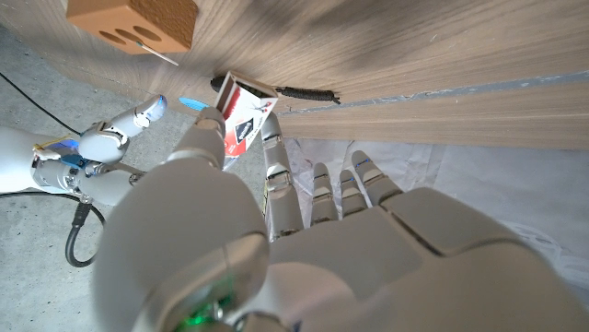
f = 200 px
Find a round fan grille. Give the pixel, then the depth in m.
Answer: No round fan grille in this image.
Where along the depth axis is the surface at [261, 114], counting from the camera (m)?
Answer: 0.139
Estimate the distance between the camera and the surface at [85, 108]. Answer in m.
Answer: 0.706
